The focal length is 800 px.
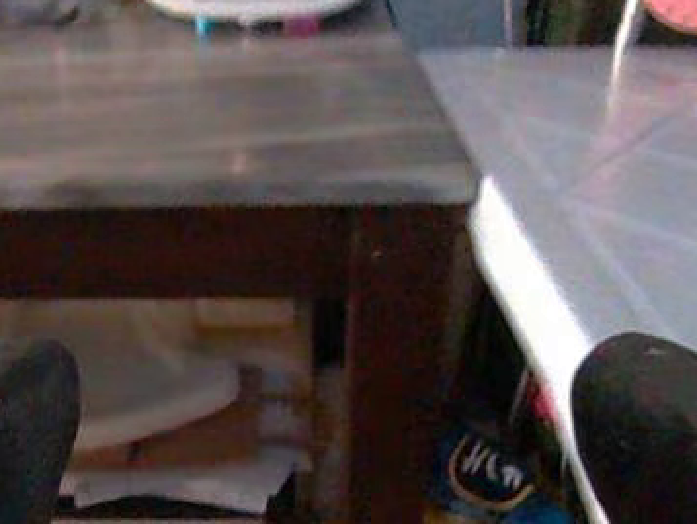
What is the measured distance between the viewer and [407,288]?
484 millimetres

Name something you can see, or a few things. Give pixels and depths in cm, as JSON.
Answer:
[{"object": "dark wooden side table", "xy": [41, 133], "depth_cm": 49.7}]

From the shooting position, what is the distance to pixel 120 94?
57.7 cm

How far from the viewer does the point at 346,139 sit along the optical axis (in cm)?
49.5

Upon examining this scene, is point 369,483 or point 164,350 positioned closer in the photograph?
point 369,483

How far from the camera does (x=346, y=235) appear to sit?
1.519 ft

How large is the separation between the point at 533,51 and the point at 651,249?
15.87 inches

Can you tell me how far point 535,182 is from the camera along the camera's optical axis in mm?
440

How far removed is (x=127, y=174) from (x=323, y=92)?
0.199 m

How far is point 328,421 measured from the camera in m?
0.937

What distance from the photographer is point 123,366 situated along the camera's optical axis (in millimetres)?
935

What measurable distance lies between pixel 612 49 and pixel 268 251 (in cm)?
42.2

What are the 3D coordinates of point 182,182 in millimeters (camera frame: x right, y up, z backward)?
(-90, 42, -431)

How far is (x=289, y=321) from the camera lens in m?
1.051

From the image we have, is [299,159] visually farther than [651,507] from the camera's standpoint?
Yes

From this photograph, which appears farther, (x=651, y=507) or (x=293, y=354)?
(x=293, y=354)

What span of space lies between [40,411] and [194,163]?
38.0 centimetres

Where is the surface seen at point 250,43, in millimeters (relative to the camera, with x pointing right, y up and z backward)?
(-88, 194, -728)
